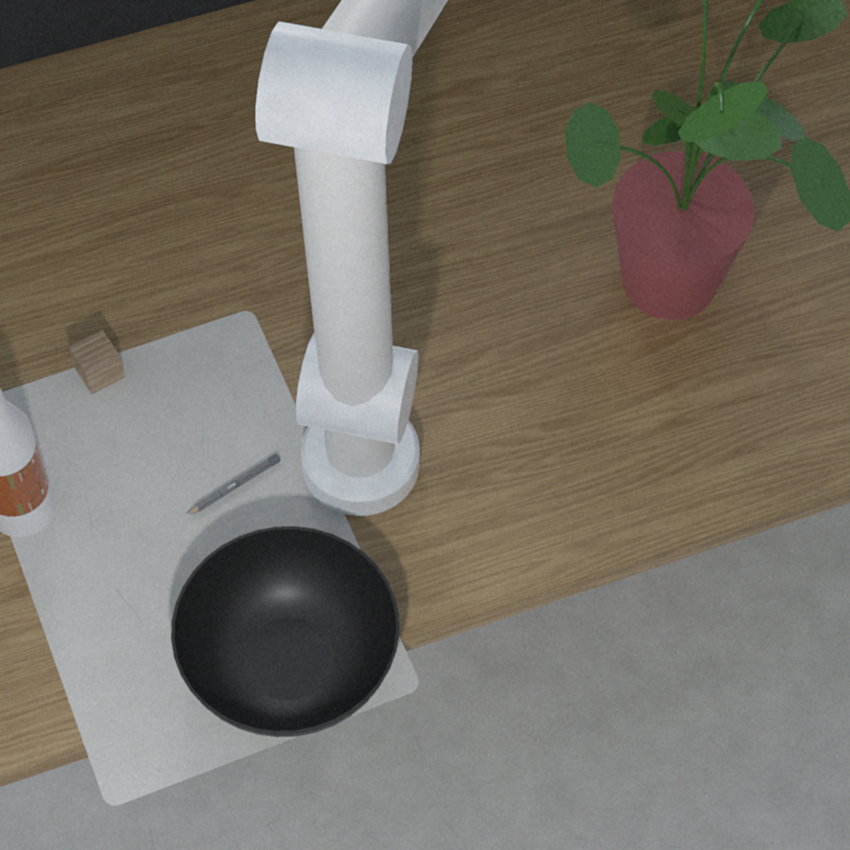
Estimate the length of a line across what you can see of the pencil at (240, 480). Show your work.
Actual size ~ 10.2 cm
Opposite edges: (186, 515), (278, 457)
Size in pixels = sqrt((278 - 186)**2 + (515 - 457)**2) = 109 px
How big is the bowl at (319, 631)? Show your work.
Actual size ~ 19.6 cm
Opposite edges: (171, 631), (399, 631)
Size in pixels = 399 - 171 = 228 px
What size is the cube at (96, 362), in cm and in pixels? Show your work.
Actual size ~ 5.0 cm
Opposite edges: (85, 338), (108, 385)
Size in pixels = sqrt((108 - 85)**2 + (385 - 338)**2) = 52 px
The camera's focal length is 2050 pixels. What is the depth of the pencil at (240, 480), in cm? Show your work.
Distance = focal length * actual size / size in pixels = 2050 * 10.2 / 109 = 191.8 cm
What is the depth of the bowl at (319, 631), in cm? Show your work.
Distance = focal length * actual size / size in pixels = 2050 * 19.6 / 228 = 176.2 cm
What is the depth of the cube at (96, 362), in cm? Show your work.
Distance = focal length * actual size / size in pixels = 2050 * 5.0 / 52 = 197.1 cm
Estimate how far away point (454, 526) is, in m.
1.893
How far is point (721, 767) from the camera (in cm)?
261.9
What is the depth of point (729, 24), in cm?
220.5
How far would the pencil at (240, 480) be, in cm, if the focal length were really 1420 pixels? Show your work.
Distance = focal length * actual size / size in pixels = 1420 * 10.2 / 109 = 132.9 cm
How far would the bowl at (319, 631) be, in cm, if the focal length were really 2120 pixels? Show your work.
Distance = focal length * actual size / size in pixels = 2120 * 19.6 / 228 = 182.2 cm
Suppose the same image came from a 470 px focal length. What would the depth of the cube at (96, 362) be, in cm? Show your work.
Distance = focal length * actual size / size in pixels = 470 * 5.0 / 52 = 45.2 cm
